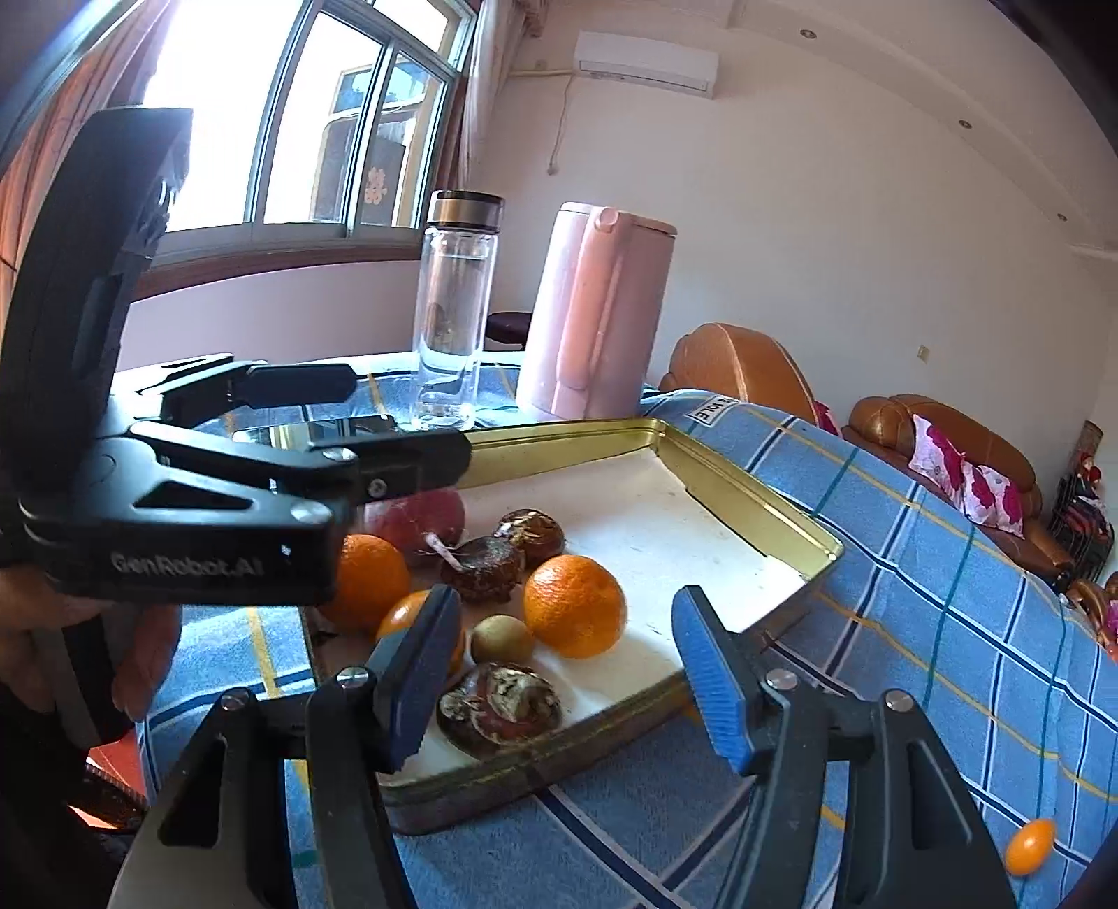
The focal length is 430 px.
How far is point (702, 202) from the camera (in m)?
1.92
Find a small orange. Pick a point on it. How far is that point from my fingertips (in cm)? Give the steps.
Where the fingertips would meet: at (567, 599), depth: about 12.9 cm
Small orange: at (572, 600), depth: about 17.4 cm
Forward = object depth - fingertip depth = 17.4 - 12.9 = 4.5 cm
Right of the fingertips: about 0.2 cm
Down from the fingertips: about 1.3 cm
Total distance = sqrt(forward^2 + right^2 + down^2) = sqrt(4.5^2 + 0.2^2 + 1.3^2) = 4.7 cm
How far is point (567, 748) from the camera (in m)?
0.12
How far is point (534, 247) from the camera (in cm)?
220.0
